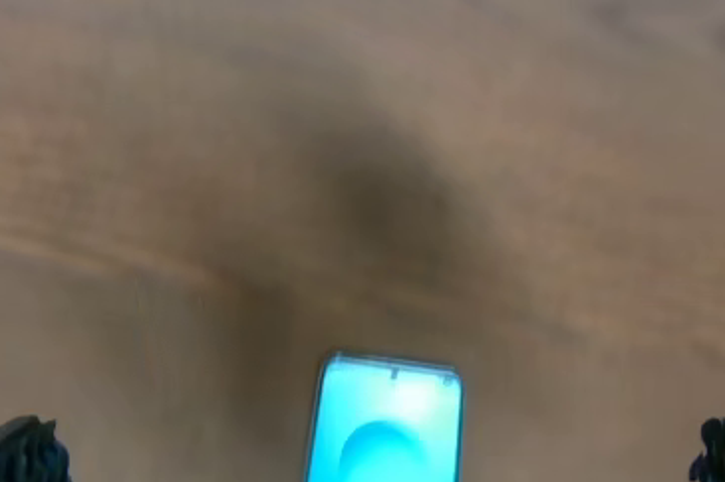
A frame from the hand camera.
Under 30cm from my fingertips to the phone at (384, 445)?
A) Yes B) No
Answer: A
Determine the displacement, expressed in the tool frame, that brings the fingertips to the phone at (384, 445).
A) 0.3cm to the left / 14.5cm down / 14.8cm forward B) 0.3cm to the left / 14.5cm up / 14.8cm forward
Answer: A
